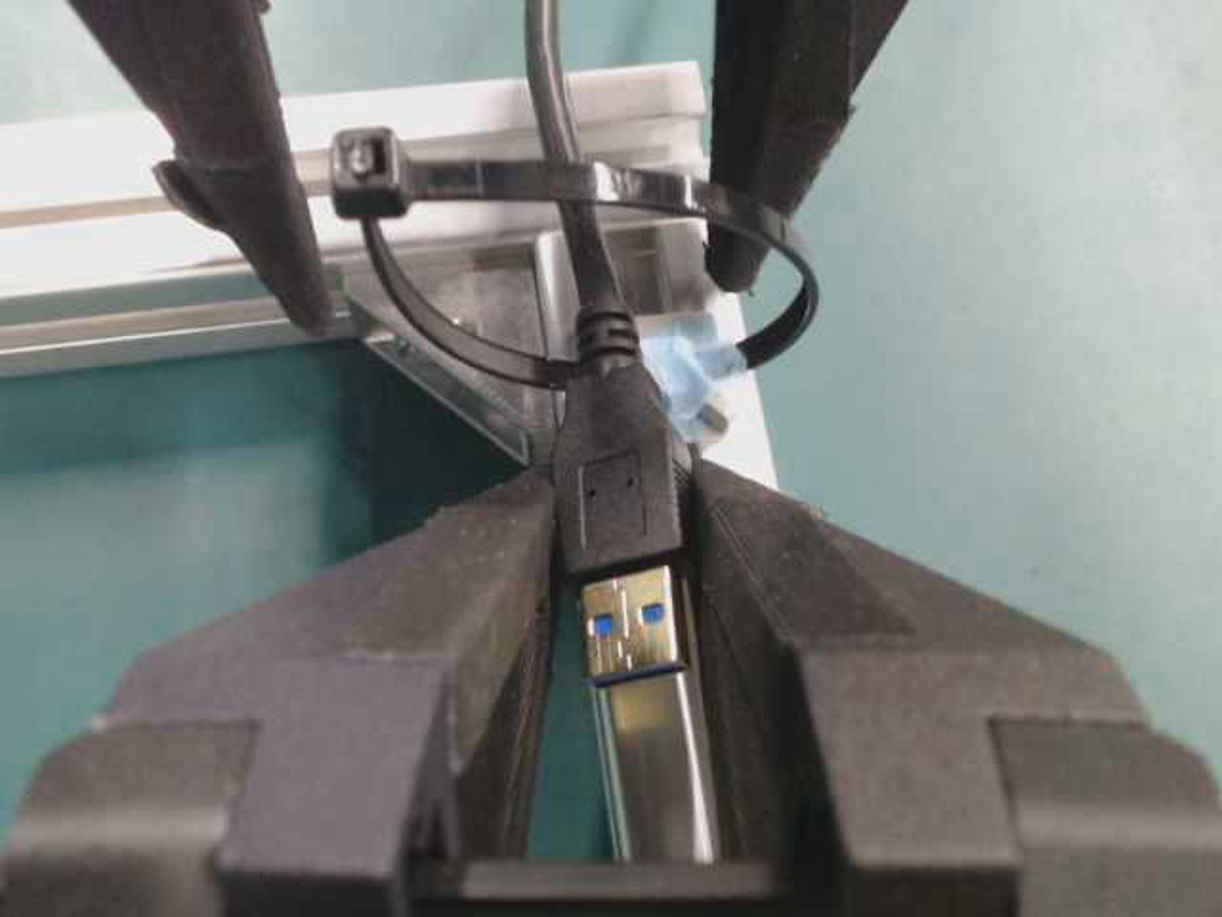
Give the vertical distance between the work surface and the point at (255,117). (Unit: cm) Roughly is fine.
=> 9 cm
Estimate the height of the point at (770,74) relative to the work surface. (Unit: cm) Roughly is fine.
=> 9 cm
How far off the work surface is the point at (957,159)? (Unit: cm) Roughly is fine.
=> 0 cm
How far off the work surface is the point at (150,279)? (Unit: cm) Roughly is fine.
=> 3 cm
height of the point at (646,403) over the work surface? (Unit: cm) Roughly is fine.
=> 6 cm
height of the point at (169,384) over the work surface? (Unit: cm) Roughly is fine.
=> 0 cm
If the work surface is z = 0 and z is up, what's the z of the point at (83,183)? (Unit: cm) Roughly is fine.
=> 3 cm
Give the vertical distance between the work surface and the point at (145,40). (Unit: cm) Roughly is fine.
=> 10 cm
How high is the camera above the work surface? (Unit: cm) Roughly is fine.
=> 19 cm
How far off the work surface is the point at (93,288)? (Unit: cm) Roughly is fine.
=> 3 cm
